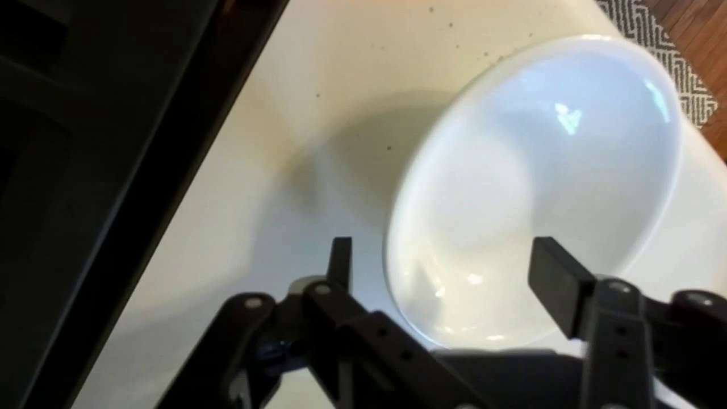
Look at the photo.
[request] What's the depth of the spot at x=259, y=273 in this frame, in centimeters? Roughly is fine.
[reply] Around 18 cm.
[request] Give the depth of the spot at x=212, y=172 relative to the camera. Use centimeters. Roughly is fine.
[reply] The camera is 15 cm from the spot at x=212, y=172.
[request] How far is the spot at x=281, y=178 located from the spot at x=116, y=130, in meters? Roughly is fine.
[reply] Just about 0.06 m.
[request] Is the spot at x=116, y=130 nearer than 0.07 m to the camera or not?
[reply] no
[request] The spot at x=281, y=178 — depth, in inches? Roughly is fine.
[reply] It's 6 in away.
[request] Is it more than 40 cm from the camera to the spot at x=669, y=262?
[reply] no
